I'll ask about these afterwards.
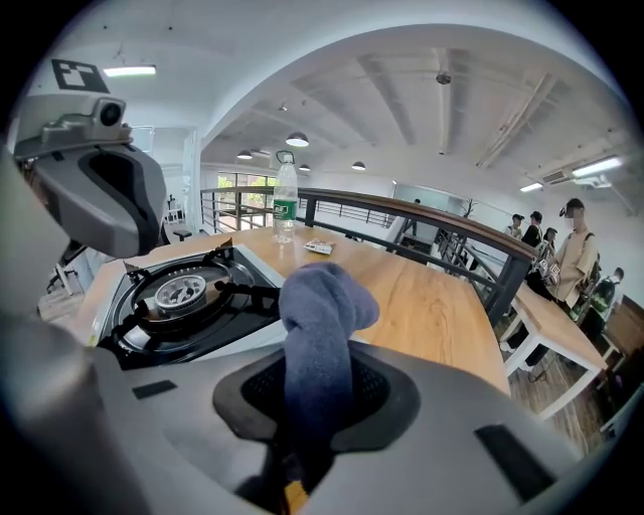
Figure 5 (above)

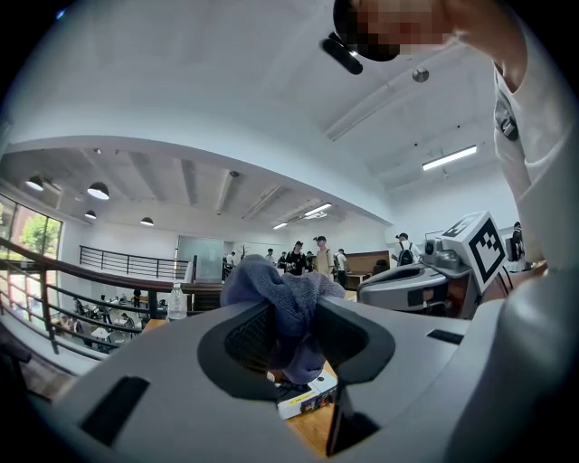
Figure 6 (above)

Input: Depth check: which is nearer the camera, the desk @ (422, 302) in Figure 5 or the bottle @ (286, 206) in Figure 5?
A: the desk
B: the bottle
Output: A
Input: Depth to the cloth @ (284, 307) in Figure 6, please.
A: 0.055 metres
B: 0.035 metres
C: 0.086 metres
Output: C
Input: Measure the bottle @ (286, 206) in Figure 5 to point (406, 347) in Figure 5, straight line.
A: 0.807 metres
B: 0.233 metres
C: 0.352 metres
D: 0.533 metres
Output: D
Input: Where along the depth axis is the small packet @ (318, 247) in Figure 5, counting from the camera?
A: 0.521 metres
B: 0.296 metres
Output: A
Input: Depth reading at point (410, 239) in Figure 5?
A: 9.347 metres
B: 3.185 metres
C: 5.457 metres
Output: C
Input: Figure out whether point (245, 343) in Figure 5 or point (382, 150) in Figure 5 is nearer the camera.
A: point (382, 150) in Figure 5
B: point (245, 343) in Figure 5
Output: B
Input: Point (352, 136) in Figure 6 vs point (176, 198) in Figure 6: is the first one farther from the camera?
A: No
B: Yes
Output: A
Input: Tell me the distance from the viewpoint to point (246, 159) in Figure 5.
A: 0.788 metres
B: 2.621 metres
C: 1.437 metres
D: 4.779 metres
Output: D
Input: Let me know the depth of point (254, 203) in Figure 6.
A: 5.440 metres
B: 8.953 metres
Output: A
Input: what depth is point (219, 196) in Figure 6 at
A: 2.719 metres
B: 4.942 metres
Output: B
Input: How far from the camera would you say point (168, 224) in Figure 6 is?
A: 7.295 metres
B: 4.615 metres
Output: B
